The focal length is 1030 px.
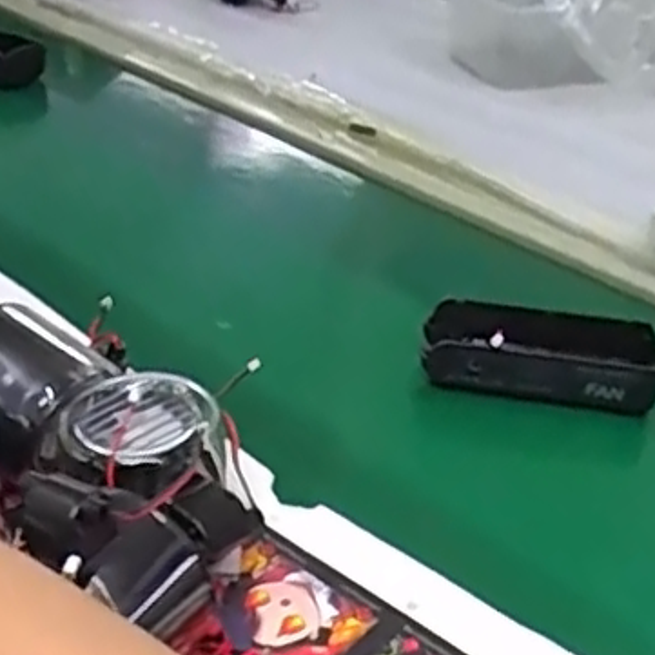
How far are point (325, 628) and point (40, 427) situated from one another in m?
0.122

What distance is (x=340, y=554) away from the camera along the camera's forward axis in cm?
37.5

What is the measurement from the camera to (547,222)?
2.024ft

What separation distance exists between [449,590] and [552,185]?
1.490ft

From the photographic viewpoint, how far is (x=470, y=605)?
1.159 ft

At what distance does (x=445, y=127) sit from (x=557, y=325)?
372 mm

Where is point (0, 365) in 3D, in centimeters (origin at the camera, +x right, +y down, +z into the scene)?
(-12.3, 1.4, 38.2)

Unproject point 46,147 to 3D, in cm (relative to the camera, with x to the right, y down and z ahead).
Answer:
(-21.9, -14.0, 80.7)

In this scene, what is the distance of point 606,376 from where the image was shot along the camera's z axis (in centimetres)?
46.9

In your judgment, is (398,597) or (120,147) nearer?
(398,597)

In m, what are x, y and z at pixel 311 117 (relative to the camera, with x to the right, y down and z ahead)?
(-0.012, -0.149, 0.749)

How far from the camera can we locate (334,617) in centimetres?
35.0

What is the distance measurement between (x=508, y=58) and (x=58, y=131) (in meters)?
0.351

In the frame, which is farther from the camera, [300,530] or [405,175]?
[405,175]

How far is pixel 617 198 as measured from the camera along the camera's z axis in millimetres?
740

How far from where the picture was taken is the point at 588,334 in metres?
0.502

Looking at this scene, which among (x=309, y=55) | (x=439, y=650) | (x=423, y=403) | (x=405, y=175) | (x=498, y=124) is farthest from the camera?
(x=309, y=55)

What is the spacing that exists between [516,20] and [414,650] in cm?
57.4

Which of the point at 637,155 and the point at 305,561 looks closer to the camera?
the point at 305,561

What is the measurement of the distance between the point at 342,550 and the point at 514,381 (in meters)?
0.138

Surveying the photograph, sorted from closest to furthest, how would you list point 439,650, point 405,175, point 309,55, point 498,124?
point 439,650
point 405,175
point 498,124
point 309,55

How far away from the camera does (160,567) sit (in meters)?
0.305

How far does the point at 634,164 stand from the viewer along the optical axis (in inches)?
29.31
